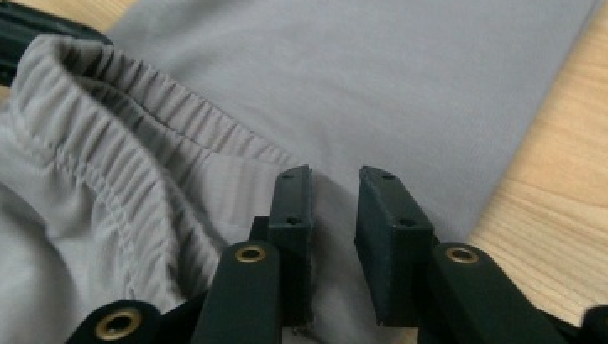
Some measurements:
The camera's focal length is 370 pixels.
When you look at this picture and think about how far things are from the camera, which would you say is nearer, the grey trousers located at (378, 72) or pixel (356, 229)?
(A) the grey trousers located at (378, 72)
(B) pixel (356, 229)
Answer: B
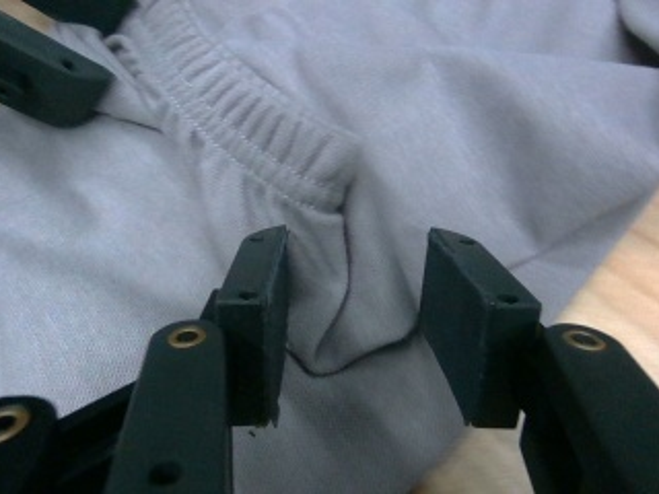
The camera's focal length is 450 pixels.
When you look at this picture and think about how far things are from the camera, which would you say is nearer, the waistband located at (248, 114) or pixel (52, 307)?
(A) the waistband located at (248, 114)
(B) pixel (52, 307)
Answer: B
